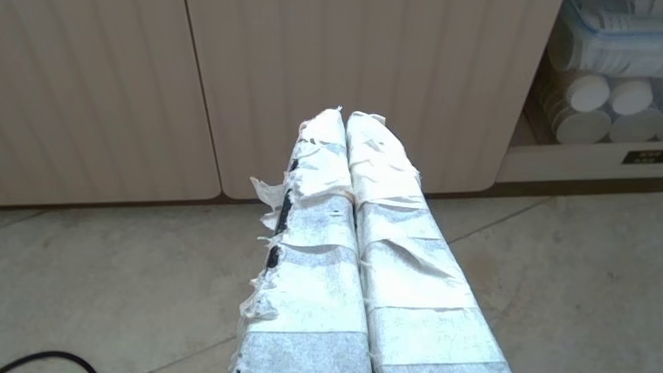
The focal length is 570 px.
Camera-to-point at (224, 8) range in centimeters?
61.9 centimetres
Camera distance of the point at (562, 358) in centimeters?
80.1 centimetres
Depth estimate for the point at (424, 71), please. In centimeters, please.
71.5 centimetres
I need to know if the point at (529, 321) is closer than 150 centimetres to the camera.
yes
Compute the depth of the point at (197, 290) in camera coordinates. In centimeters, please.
84.8 centimetres
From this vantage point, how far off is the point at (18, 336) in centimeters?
78.6 centimetres
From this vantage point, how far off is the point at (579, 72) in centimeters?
82.3 centimetres
